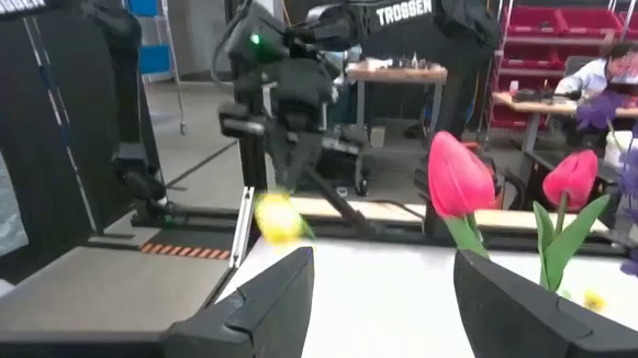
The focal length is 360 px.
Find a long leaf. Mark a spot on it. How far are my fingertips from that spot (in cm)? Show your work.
Where the fingertips would meet: at (387, 260), depth ≈ 10.9 cm
Long leaf: at (562, 248), depth ≈ 25.3 cm
Ahead = object depth − fingertip depth = 25.3 − 10.9 = 14.4 cm
Right of the fingertips ≈ 14.0 cm
Down from the fingertips ≈ 1.7 cm
Straight-line distance = √(ahead² + right² + down²) = √(14.4² + 14.0² + 1.7²) = 20.2 cm
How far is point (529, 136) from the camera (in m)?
2.982
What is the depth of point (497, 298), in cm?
8.0
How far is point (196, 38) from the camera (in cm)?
446.4
